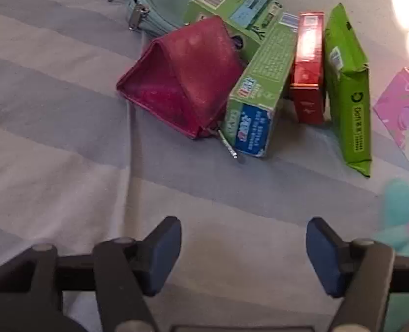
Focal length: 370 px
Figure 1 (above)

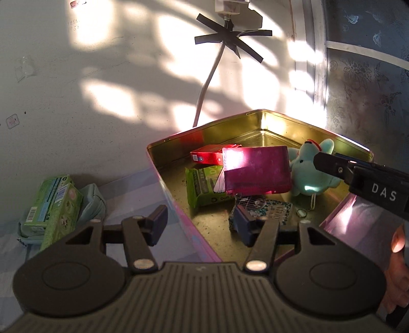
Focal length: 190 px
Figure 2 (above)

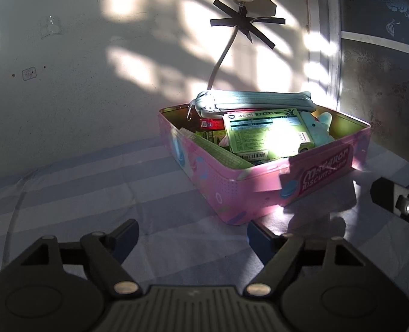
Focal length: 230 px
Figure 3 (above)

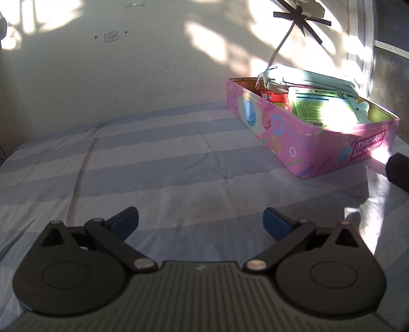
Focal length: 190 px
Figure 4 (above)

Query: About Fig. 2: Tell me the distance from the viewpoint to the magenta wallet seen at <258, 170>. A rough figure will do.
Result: 26 cm
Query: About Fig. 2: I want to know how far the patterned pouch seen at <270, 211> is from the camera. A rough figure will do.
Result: 23 cm
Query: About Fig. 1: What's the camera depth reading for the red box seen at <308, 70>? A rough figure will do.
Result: 27 cm
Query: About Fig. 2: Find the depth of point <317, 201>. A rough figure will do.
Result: 25 cm
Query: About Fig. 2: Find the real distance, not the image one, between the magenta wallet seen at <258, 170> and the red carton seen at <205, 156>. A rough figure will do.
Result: 12 cm
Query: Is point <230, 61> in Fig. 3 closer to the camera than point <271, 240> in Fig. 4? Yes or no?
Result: no
